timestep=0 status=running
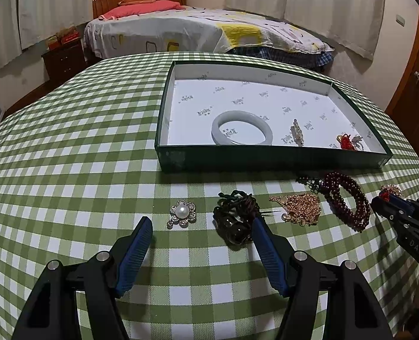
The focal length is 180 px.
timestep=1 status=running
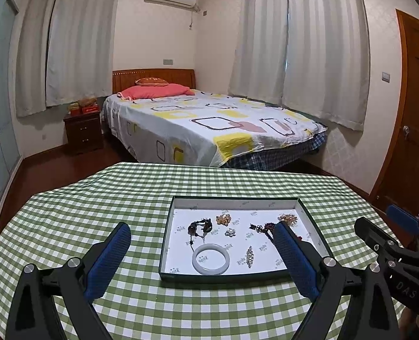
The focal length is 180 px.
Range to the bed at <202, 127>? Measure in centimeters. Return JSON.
{"value_cm": 82.2}
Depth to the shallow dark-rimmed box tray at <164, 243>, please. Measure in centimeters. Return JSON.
{"value_cm": 30.3}
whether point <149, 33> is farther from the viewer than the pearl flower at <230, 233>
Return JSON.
{"value": true}
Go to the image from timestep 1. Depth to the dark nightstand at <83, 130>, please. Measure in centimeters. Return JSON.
{"value_cm": 170.3}
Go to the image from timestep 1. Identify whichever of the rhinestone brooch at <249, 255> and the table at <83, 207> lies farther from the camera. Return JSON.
{"value": "table"}
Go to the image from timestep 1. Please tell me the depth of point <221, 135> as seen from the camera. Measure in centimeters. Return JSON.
{"value_cm": 74.1}
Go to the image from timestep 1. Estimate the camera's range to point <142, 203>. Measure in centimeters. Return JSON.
{"value_cm": 44.2}
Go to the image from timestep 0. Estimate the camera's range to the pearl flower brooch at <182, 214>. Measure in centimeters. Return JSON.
{"value_cm": 13.5}
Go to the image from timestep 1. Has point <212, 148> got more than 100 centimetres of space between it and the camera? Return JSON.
{"value": false}
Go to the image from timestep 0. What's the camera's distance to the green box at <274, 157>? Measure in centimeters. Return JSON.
{"value_cm": 15.6}
